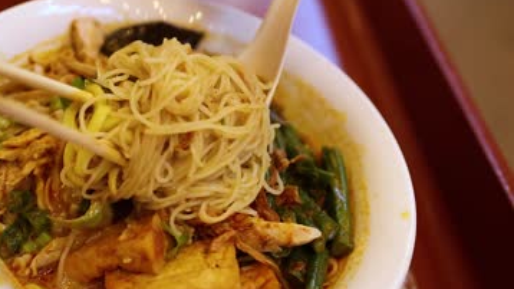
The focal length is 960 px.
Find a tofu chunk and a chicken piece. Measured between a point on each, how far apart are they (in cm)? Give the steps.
Tofu chunk: at (121, 250), depth: about 40.8 cm
Chicken piece: at (266, 233), depth: about 43.3 cm
Difference in the image plane: about 6.4 cm
Depth difference = 43.3 - 40.8 = 2.5 cm
Total distance = sqrt(difference in the image plane^2 + depth difference^2) = sqrt(6.4^2 + 2.5^2) = 6.9 cm
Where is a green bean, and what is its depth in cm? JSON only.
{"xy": [339, 203], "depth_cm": 46.6}
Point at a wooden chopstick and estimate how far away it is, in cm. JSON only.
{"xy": [42, 122], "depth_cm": 36.0}
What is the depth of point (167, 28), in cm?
53.1
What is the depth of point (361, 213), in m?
0.458
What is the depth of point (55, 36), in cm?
51.5
